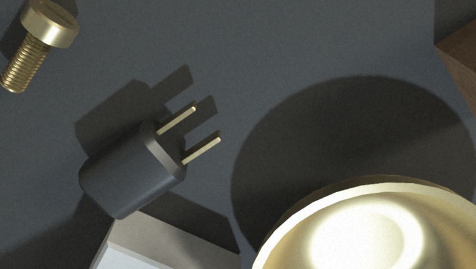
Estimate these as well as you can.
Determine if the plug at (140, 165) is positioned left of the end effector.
yes
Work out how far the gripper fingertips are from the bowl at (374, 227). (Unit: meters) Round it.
~0.09 m
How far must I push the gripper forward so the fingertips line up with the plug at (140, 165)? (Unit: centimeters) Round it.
~4 cm
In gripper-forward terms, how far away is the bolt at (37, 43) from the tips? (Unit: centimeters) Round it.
~5 cm
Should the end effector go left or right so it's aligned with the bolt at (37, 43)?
left
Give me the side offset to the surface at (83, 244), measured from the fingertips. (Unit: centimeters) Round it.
left: 6 cm
